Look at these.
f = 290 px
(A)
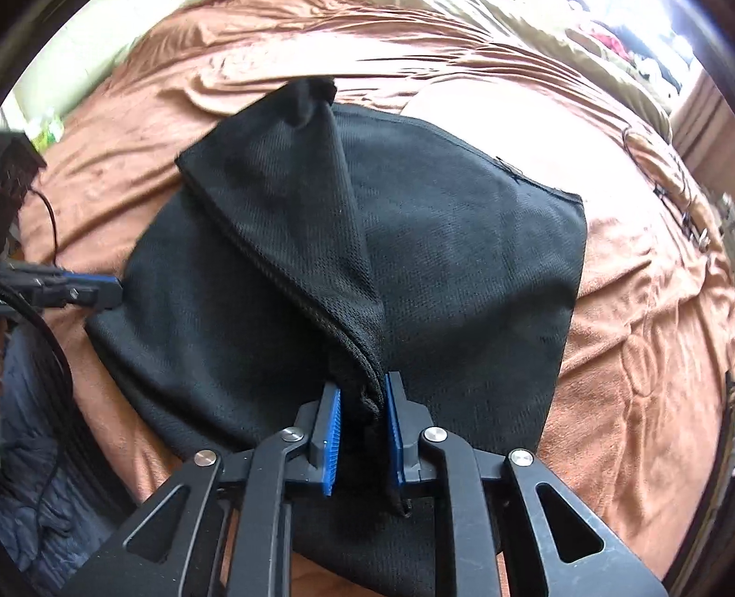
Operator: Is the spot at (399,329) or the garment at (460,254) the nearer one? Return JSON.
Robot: {"answer": "spot at (399,329)"}
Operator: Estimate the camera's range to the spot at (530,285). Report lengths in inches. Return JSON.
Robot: {"answer_in": 6.7}
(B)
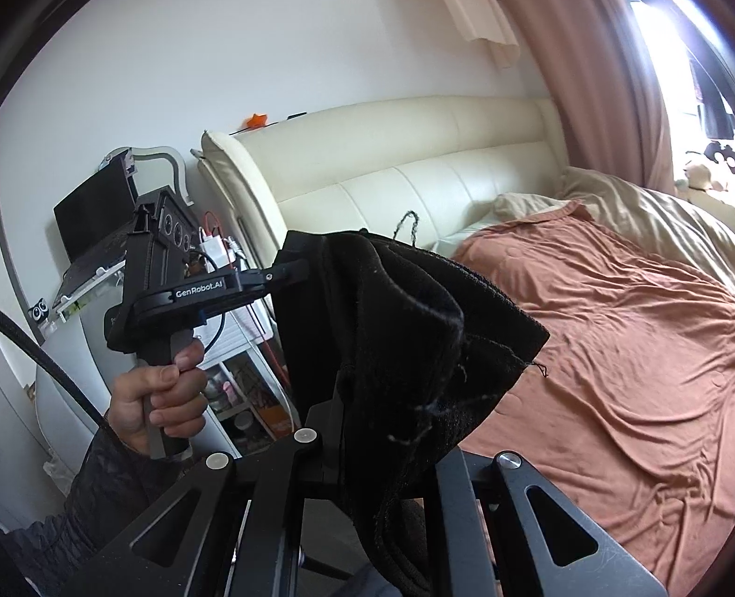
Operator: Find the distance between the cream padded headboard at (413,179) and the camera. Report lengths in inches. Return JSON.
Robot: {"answer_in": 40.7}
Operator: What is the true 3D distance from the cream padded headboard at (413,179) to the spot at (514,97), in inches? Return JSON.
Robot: {"answer_in": 34.6}
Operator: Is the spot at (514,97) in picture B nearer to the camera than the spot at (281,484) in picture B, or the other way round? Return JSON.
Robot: {"answer": "spot at (281,484) in picture B"}
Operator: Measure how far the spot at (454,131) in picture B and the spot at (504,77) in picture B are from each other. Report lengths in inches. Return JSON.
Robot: {"answer_in": 22.3}
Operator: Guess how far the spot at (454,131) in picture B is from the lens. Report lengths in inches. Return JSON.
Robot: {"answer_in": 43.0}
